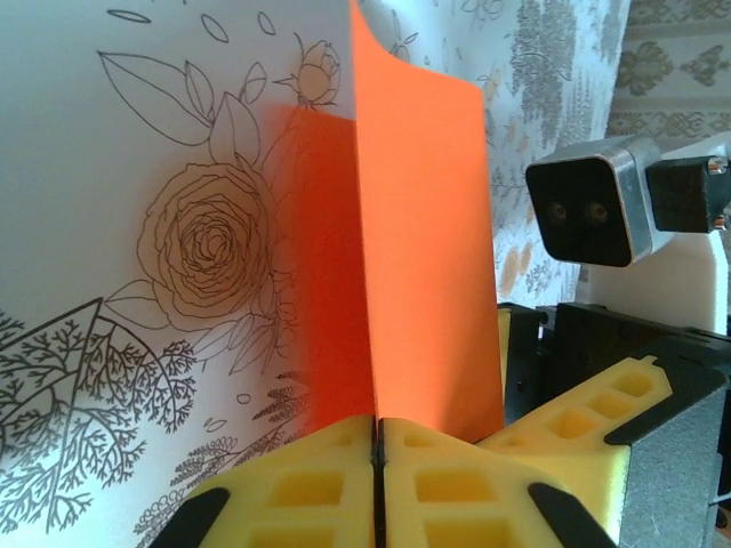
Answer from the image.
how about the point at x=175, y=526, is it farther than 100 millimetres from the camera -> No
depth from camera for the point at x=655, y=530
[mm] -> 108
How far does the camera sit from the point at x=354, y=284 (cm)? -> 15.3
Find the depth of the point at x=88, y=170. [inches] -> 3.2
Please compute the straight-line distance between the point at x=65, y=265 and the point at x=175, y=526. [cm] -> 5.3
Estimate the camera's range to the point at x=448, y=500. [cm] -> 7.0
